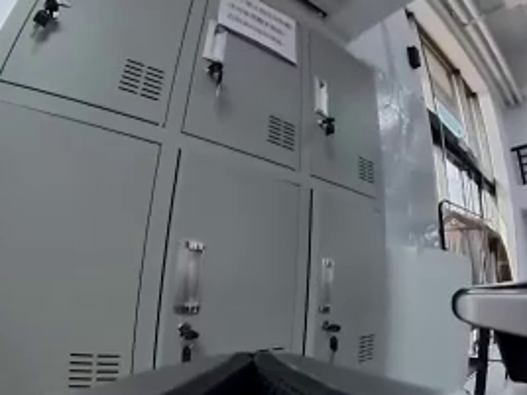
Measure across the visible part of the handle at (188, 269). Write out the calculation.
True span ≈ 10.9 cm
Edges: (186, 313), (190, 241)
Span in the image = √((190 - 186)² + (313 - 241)²) = 72 px
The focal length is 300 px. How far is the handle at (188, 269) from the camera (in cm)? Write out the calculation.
Distance from the camera = focal length × true span / span in the image = 300 × 10.9 / 72 = 45.4 cm
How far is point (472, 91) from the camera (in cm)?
520.8
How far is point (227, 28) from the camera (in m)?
0.56
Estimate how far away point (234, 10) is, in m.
0.58
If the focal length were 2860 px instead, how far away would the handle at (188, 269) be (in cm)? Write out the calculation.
Distance from the camera = focal length × true span / span in the image = 2860 × 10.9 / 72 = 433.0 cm
